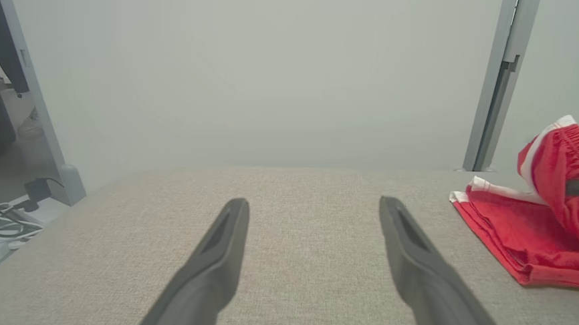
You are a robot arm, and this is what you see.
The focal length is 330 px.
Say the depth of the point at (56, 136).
84.0 centimeters.
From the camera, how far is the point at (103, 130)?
82.0 centimeters.
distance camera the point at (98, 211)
42.6 centimeters.
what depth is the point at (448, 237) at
31.6 centimeters.
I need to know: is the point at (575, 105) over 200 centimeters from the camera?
No.
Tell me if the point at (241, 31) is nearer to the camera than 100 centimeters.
Yes.
